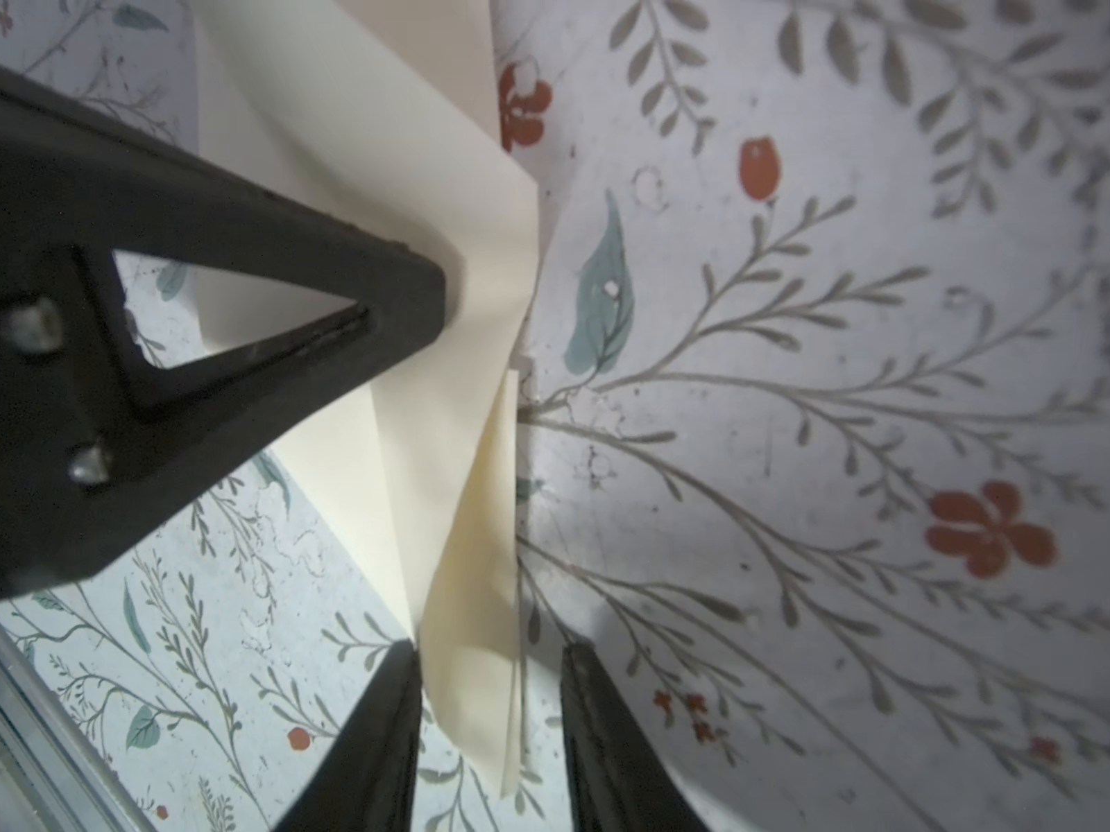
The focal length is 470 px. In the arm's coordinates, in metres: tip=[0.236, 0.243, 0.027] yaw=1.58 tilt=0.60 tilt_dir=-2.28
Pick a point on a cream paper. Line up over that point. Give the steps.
Cream paper: pixel (401, 460)
Where the gripper would land: (516, 636)
Error right in the picture ≈ -0.031 m
Error up in the picture ≈ 0.035 m
Picture right, in the arm's axes = (cos(yaw), sin(yaw)) = (cos(1.58), sin(1.58)) = (-0.009, 1.000)
Picture up, in the arm's axes = (-sin(yaw), cos(yaw)) = (-1.000, -0.009)
Move = error right · picture right + error up · picture up = -0.031 · (-0.009, 1.000) + 0.035 · (-1.000, -0.009) = (-0.035, -0.031) m
Goal = tip + move = (0.236, 0.243) + (-0.035, -0.031) = (0.201, 0.212) m
Length of the move = √((-0.035)² + (-0.031)²) = 0.047 m
Lined up before the move (within 0.02 m)? 0.047 ≥ 0.02, so no
